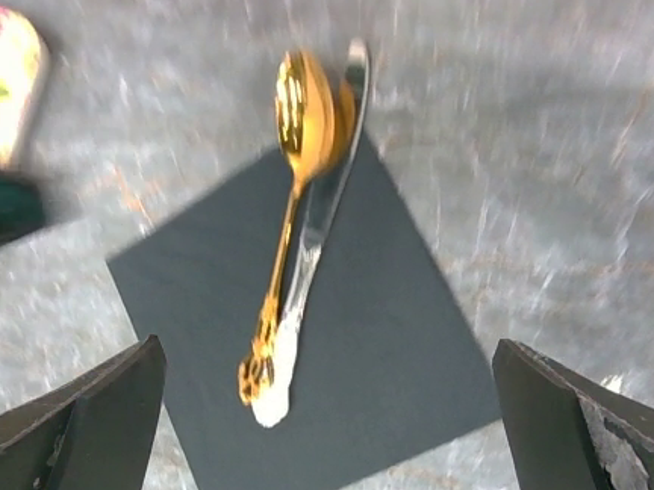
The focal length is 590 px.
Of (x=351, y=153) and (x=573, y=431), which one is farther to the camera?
(x=351, y=153)

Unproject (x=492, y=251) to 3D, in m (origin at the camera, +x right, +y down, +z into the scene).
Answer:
(0.088, 0.004, 0.313)

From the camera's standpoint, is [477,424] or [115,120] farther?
[115,120]

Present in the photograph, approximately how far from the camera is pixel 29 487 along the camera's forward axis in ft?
0.274

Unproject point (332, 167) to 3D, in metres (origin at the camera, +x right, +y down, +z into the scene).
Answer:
(0.003, -0.045, 0.348)

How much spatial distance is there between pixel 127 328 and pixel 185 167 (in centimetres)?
11.6

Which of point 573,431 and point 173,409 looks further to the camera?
point 173,409

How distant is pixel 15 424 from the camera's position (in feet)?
0.305

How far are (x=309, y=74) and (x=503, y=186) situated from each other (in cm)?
12.1

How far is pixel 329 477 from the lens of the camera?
339mm

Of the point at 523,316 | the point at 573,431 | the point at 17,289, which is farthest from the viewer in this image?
the point at 17,289

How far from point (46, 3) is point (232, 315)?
27.8cm

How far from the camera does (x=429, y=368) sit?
32.1cm

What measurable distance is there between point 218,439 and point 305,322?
0.315ft

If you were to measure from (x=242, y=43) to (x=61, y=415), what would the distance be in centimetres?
32.2

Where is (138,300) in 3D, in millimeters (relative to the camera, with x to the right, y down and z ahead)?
(-126, 37, 398)

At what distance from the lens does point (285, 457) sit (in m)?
0.350

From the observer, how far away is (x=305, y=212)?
1.162 feet

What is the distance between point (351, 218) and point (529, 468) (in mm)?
231

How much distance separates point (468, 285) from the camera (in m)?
0.316

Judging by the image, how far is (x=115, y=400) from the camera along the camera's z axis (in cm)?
11.6

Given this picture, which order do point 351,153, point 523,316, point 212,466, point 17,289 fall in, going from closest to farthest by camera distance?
point 523,316
point 351,153
point 212,466
point 17,289

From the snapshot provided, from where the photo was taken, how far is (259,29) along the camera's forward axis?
37.5cm
